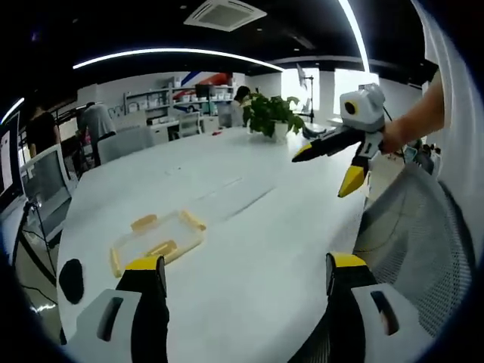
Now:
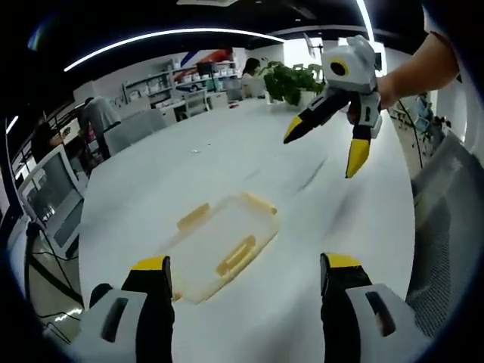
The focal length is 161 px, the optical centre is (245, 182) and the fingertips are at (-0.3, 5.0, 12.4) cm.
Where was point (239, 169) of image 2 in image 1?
[194, 191]
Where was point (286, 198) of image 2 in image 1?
[219, 219]
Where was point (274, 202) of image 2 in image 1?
[206, 221]
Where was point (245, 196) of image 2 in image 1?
[184, 213]
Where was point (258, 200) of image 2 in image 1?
[191, 218]
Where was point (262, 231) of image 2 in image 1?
[188, 240]
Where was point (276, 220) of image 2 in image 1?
[202, 234]
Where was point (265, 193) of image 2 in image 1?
[201, 212]
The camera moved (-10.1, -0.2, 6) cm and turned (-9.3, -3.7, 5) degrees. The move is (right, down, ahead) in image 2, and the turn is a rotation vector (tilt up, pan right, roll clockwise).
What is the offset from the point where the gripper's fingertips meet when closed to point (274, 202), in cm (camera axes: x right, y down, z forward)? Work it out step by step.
In image 1: (206, 221)
Lens distortion: small
With the camera's turn undone = (206, 221) rotated by (9.3, 3.7, -5) degrees = (220, 197)
Disparity in x = 220 − 274 = -54 px
Pixels from centre = 220 − 245 = -25 px
Depth = (focal length × move right − pixels from centre × move ahead) ÷ disparity = (161 × (-10.1) − (-25) × 6) ÷ (-54) = (-1626.1 − (-150)) ÷ (-54) = -1476.1 ÷ (-54) = 27.3 cm
Right of the camera ≈ 5.1 cm
Down from the camera ≈ 3.4 cm
From the fingertips = (right, down, depth) − fingertips = (5.1, 3.4, 27.3) − (-0.3, 5.0, 12.4) = (5.4, -1.6, 14.9) cm
Between the fingers? no
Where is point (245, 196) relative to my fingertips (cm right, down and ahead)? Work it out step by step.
In image 1: (184, 213)
Lens distortion: too large to triangulate
Depth ≈ 28.5 cm
Right of the camera = (x − centre x) × depth ÷ focal length = (245 − 245) × 28.5 ÷ 161 = 0.0 cm
Down from the camera = (y − centre y) × depth ÷ focal length = (196 − 182) × 28.5 ÷ 161 = 2.5 cm
From the fingertips = (right, down, depth) − fingertips = (0.0, 2.5, 28.5) − (-0.3, 5.0, 12.4) = (0.3, -2.5, 16.1) cm
Between the fingers? no
